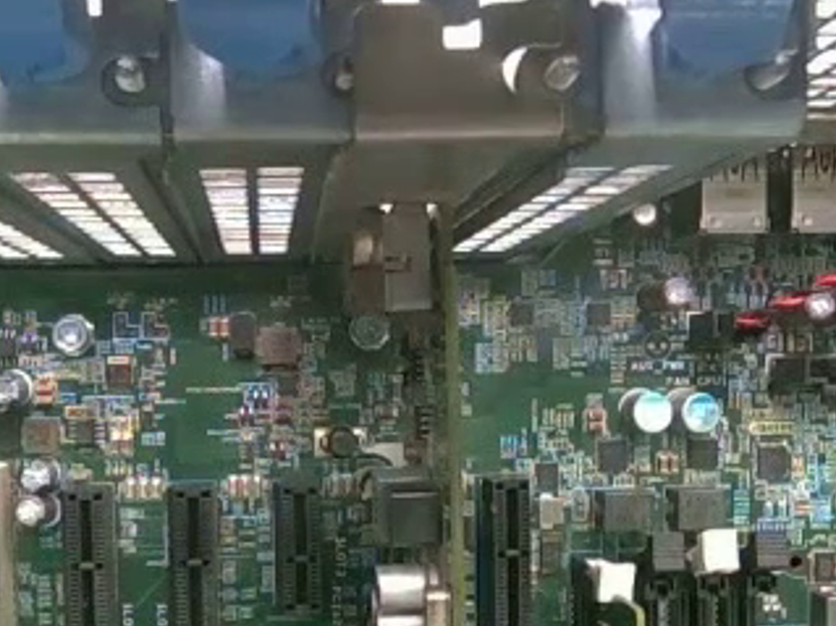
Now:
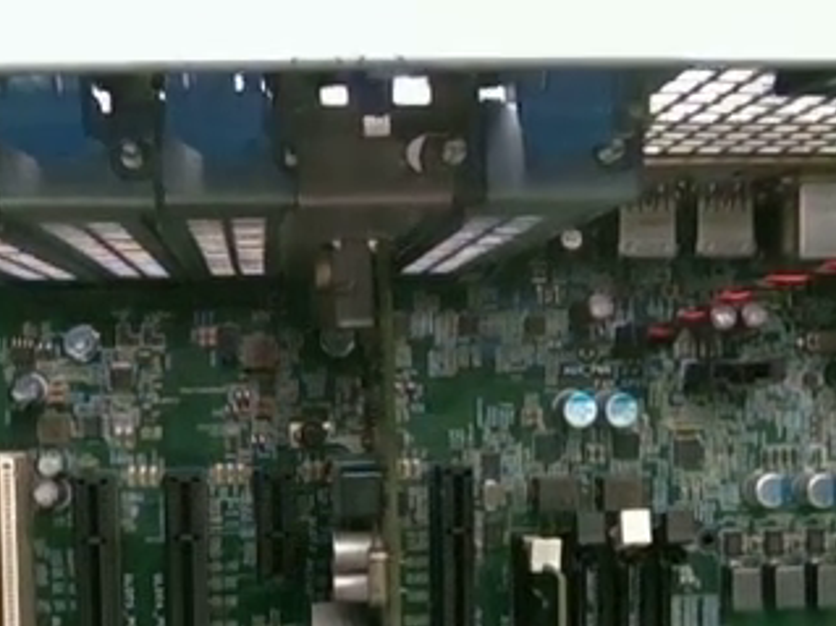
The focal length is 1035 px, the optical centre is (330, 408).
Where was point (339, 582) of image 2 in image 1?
[386, 624]
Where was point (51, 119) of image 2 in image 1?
[19, 20]
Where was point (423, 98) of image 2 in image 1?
out of view
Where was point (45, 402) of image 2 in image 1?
[31, 403]
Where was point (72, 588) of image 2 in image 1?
[61, 619]
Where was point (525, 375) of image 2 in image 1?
[587, 372]
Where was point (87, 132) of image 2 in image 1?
[69, 36]
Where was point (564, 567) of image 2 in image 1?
[638, 596]
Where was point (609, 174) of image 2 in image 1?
[764, 104]
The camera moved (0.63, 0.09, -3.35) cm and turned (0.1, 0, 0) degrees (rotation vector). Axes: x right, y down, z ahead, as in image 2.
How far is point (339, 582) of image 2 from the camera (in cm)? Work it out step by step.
Same point in image 1: (386, 624)
Lens distortion: small
With the camera's turn undone = (386, 624) rotated by (-0.1, 0, 0) degrees = (386, 626)
Disparity in x = 386 − 339 = 47 px
Pixels from centre = 386 − 330 = 56 px
Depth = (focal length × move right − pixels from centre × move ahead) ÷ disparity = (1035 × 0.63 − 56 × (-3.35)) ÷ 47 = (652.05 − (-187.6)) ÷ 47 = 839.65 ÷ 47 = 17.9 cm
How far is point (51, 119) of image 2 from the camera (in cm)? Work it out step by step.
Same point in image 1: (19, 20)
Lens distortion: small
With the camera's turn undone = (19, 20) rotated by (-0.1, 0, 0) degrees = (19, 22)
Disparity in y = 22 − 119 = -97 px
Pixels from centre = 22 − 408 = -386 px
Depth = (focal length × move down − pixels from centre × move ahead) ÷ disparity = (1035 × 0.09 − (-386) × (-3.35)) ÷ (-97) = (93.15 − 1293.1) ÷ (-97) = -1199.95 ÷ (-97) = 12.4 cm
